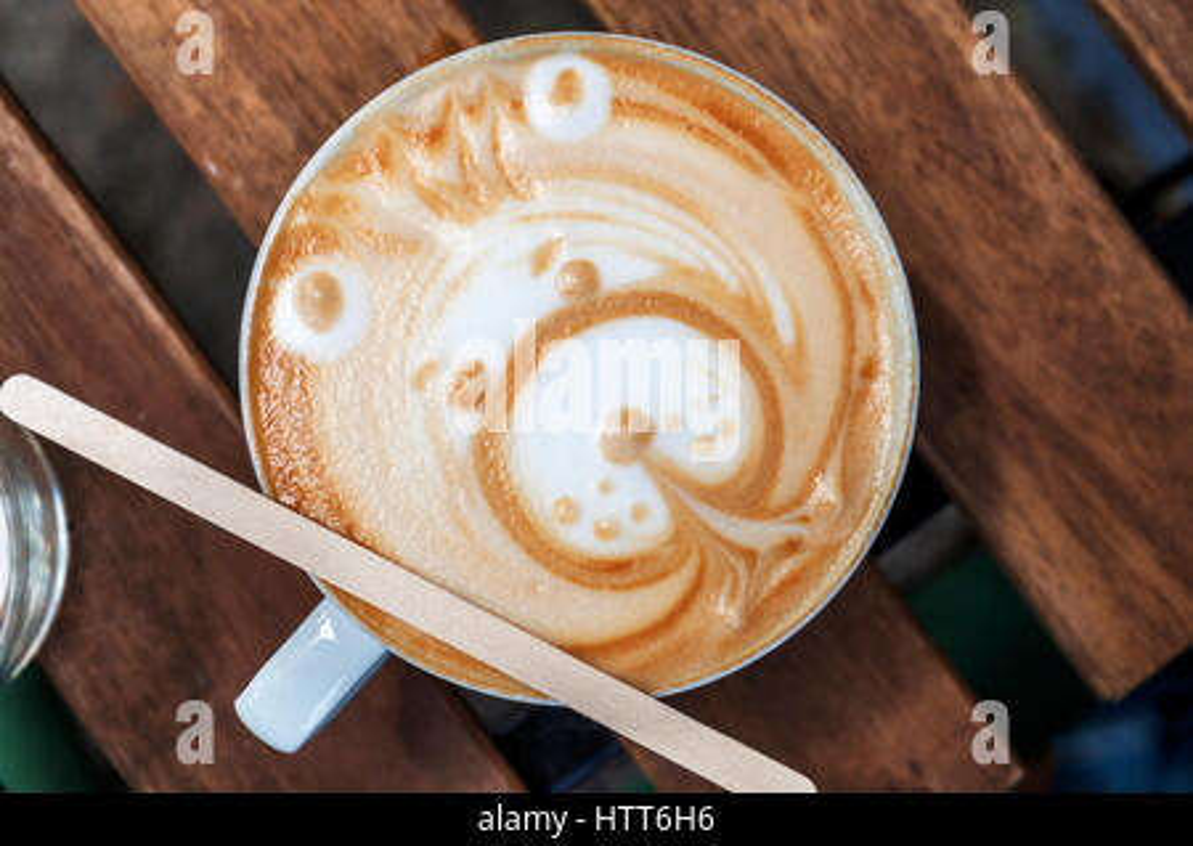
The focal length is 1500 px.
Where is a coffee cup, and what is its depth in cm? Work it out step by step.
Pixel: (528, 343)
Opposite edges: (284, 502), (878, 221)
Apparent size = √((878 - 284)² + (502 - 221)²) = 657 px
Actual size ≈ 10.3 cm
Distance from the camera = focal length × actual size / apparent size = 1500 × 10.3 / 657 = 23.5 cm
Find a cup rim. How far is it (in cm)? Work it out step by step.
Pixel: (794, 125)
Opposite edges: (290, 184), (915, 412)
Apparent size = √((915 - 290)² + (412 - 184)²) = 665 px
Actual size ≈ 10.2 cm
Distance from the camera = focal length × actual size / apparent size = 1500 × 10.2 / 665 = 23.0 cm
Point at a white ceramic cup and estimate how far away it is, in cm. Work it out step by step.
Pixel: (332, 627)
Opposite edges: (242, 717), (794, 112)
Apparent size = √((794 - 242)² + (717 - 112)²) = 819 px
Actual size ≈ 13.0 cm
Distance from the camera = focal length × actual size / apparent size = 1500 × 13.0 / 819 = 23.8 cm
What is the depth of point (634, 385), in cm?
23.6
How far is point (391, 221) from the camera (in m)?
0.233
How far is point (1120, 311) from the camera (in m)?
0.259
